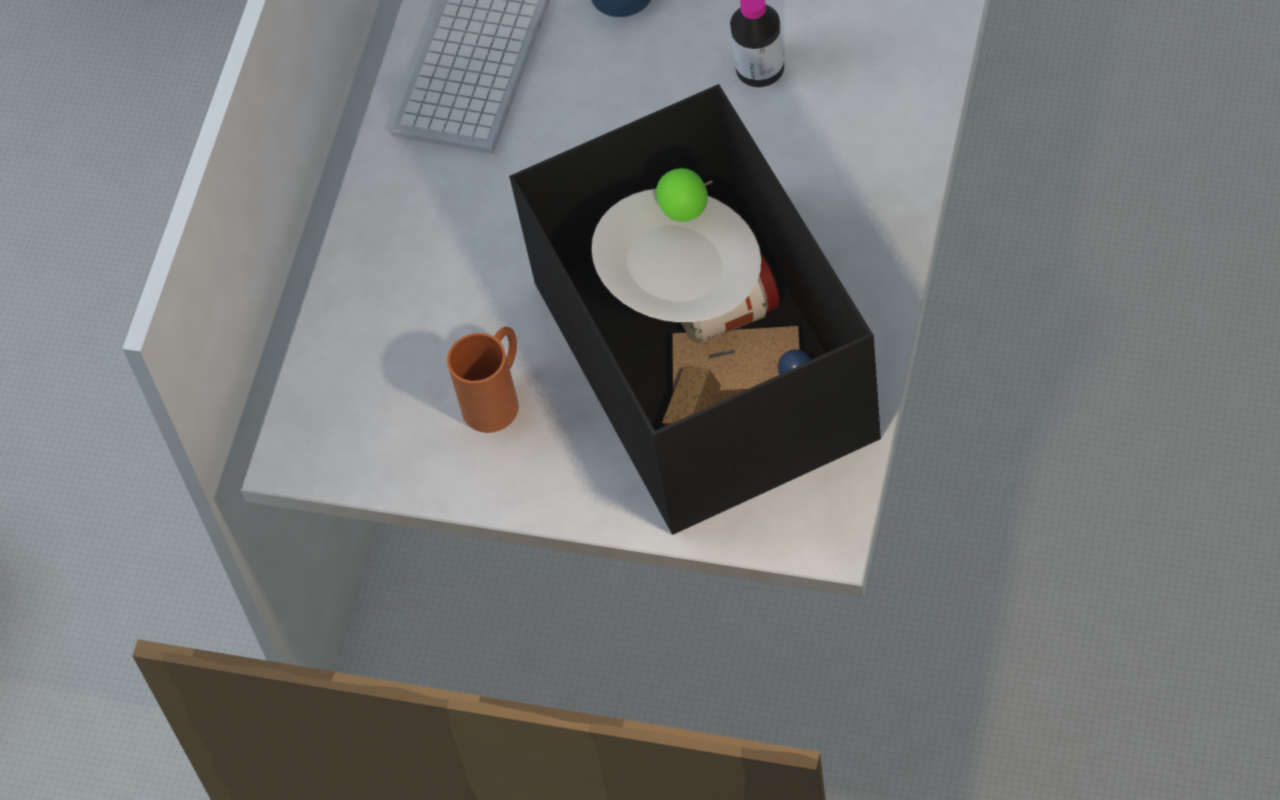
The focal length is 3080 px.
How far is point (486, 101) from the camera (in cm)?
374.3
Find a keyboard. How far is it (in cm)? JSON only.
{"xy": [469, 72], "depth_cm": 376.5}
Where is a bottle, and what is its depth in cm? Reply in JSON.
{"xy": [757, 43], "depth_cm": 365.6}
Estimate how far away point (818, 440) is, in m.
3.40
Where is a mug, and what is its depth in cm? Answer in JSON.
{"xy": [485, 379], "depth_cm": 342.5}
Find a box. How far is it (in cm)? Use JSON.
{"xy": [692, 394], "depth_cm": 340.7}
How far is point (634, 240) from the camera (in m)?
3.44
